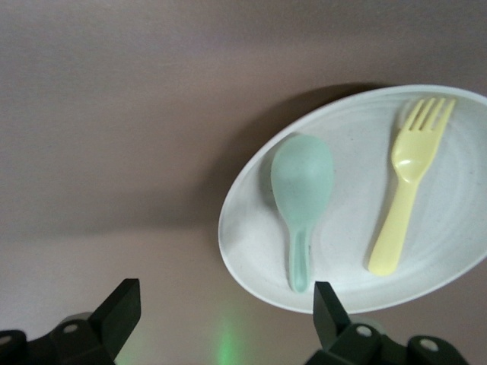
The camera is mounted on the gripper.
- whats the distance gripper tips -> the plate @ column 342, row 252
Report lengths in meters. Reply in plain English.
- Estimated at 0.115 meters.
